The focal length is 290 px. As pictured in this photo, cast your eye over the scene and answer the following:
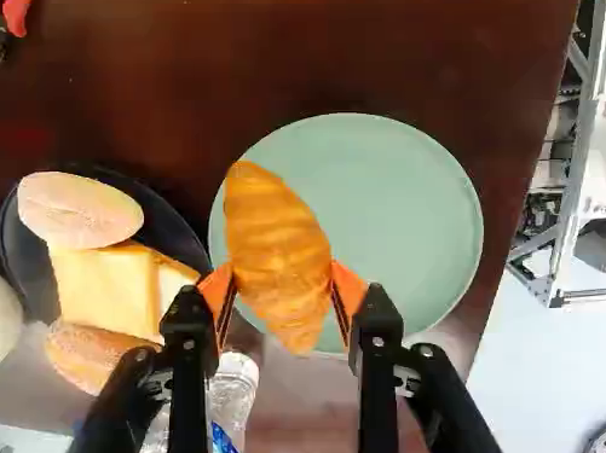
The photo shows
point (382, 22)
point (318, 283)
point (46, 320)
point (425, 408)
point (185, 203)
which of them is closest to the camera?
point (425, 408)

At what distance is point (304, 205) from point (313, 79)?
0.125 meters

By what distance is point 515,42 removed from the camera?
0.225m

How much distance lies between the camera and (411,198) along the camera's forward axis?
26.8 centimetres

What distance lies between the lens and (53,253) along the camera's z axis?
27.4 centimetres

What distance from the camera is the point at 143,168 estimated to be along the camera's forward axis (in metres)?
0.277

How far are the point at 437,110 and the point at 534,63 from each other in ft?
0.245

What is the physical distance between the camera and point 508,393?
1.357m

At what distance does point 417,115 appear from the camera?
9.79 inches

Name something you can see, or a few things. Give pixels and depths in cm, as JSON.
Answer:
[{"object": "dark plate", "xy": [28, 265], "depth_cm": 31.5}, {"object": "green plate", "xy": [404, 218], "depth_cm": 27.7}, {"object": "croissant", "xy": [272, 243], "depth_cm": 16.5}]

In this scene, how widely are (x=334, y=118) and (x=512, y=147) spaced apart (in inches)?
6.04

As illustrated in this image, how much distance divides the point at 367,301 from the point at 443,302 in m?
0.193

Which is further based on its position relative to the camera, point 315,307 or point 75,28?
point 75,28

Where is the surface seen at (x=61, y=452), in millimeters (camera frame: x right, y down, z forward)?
(-1552, 1456, 1696)

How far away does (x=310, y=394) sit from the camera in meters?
0.382

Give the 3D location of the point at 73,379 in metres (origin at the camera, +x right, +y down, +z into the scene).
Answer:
(-0.257, 0.172, 0.302)

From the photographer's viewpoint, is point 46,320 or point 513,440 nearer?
point 46,320

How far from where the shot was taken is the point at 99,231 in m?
0.251
